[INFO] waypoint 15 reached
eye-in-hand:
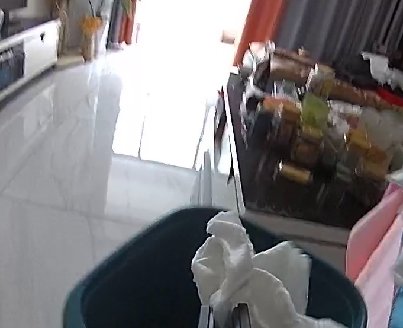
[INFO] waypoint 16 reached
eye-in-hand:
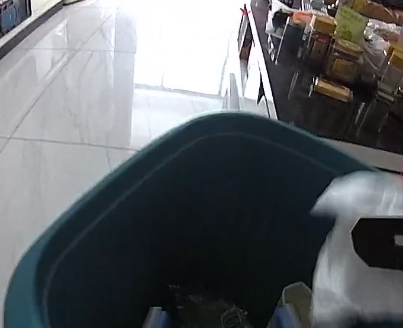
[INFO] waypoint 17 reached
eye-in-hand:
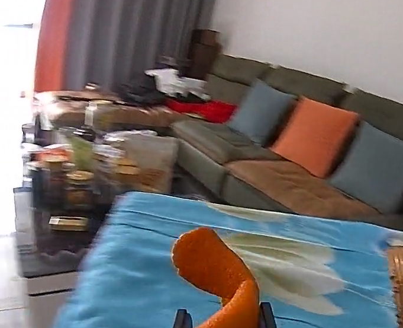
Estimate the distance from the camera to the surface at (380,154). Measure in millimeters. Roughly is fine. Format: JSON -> {"result_mm": 1638}
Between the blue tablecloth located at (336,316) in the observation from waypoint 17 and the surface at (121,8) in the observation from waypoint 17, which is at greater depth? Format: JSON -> {"result": "surface at (121,8) in the observation from waypoint 17"}
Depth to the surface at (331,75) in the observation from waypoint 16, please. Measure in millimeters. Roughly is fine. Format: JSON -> {"result_mm": 930}
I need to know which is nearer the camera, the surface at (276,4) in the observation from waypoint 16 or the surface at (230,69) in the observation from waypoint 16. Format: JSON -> {"result": "surface at (276,4) in the observation from waypoint 16"}
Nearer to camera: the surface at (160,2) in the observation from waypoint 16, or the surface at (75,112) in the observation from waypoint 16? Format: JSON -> {"result": "surface at (75,112) in the observation from waypoint 16"}
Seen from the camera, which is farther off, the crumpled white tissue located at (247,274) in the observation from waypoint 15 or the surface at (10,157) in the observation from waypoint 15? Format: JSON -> {"result": "surface at (10,157) in the observation from waypoint 15"}
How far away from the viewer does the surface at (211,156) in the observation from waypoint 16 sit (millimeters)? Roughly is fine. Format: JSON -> {"result_mm": 209}
